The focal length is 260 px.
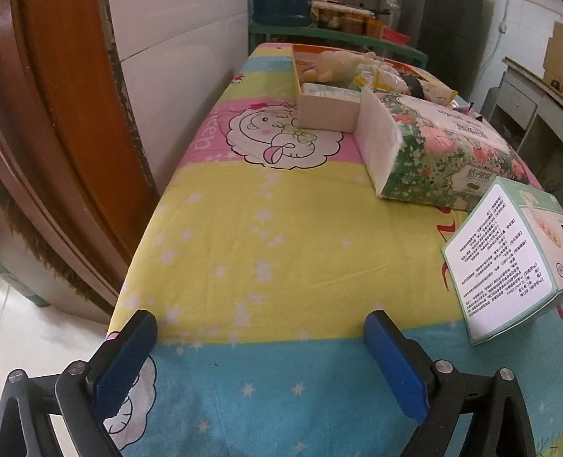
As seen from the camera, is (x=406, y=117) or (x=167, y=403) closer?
(x=167, y=403)

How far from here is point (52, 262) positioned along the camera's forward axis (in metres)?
0.28

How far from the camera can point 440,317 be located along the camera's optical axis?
0.12 metres

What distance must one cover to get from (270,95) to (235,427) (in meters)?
0.31

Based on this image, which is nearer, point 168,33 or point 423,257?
point 423,257

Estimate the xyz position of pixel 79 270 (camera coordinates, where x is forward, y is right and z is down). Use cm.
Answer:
(27.0, -27.8, 5.7)

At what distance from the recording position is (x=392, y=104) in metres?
0.15

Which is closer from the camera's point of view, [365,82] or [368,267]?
[368,267]

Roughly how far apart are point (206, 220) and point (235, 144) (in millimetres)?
86

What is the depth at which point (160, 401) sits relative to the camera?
0.08 m

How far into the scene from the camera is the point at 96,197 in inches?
7.14

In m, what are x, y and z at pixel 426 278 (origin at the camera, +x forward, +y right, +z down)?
(0.131, 0.086, 0.028)

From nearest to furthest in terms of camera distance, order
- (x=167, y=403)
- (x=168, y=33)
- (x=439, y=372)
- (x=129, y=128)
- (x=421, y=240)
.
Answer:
(x=439, y=372)
(x=167, y=403)
(x=421, y=240)
(x=129, y=128)
(x=168, y=33)

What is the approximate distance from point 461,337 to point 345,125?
0.637ft

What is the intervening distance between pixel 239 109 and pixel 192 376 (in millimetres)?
248

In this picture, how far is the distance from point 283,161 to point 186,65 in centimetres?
27.5

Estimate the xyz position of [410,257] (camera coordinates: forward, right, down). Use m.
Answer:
(0.140, 0.078, 0.017)

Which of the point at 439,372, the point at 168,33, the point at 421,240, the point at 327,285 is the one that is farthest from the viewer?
the point at 168,33

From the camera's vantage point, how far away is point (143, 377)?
0.295ft

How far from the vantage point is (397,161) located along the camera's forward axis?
14.1 cm

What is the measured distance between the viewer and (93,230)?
0.673 ft

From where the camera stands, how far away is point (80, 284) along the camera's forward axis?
356mm

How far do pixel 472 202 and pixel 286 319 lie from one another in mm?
168
